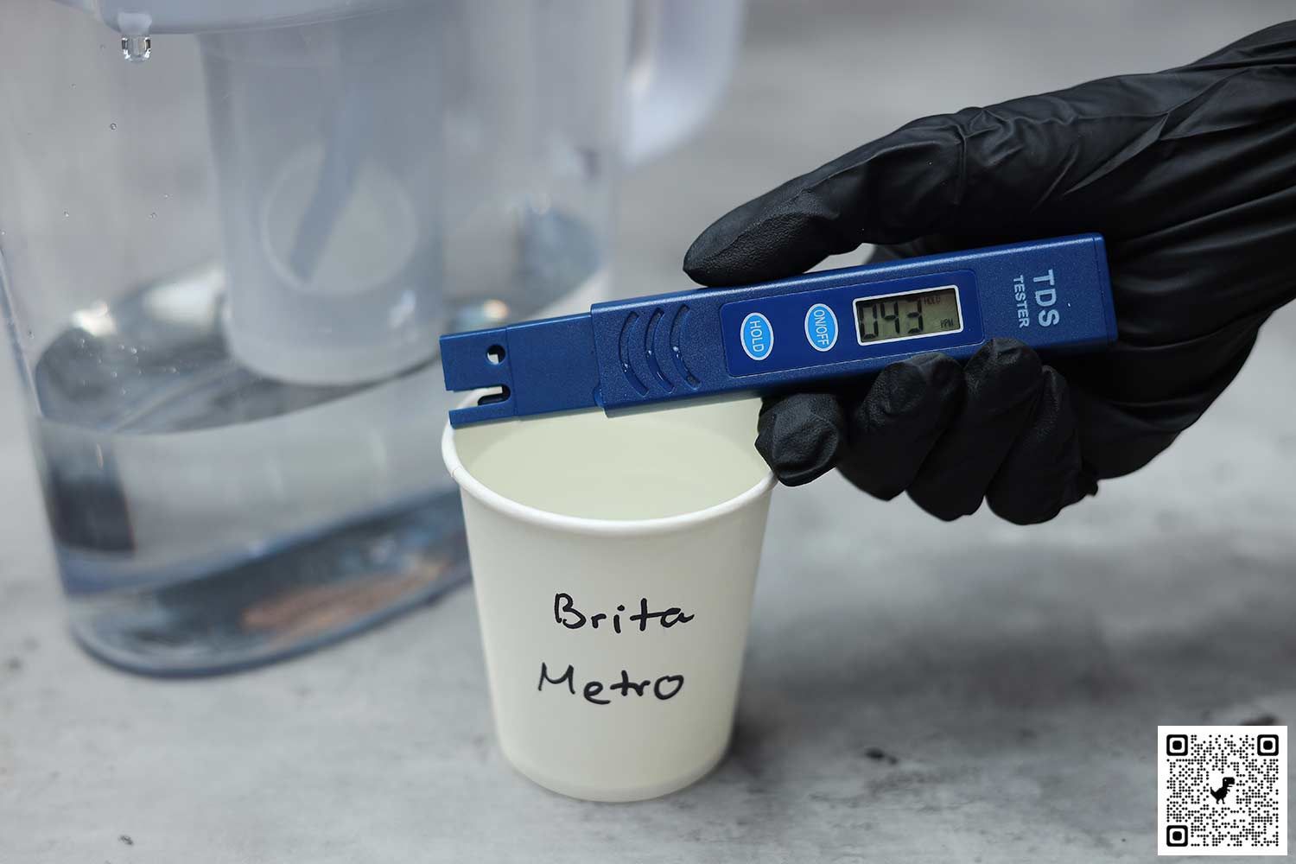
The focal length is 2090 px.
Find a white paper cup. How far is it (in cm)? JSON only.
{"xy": [601, 579], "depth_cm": 43.9}
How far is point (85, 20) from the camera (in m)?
0.474
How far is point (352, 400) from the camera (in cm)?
52.9
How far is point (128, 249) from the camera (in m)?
0.507
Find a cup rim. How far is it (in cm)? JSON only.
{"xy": [586, 521], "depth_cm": 43.1}
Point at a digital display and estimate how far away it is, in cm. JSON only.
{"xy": [907, 315], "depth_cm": 43.7}
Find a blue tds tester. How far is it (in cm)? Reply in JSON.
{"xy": [788, 328], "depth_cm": 43.6}
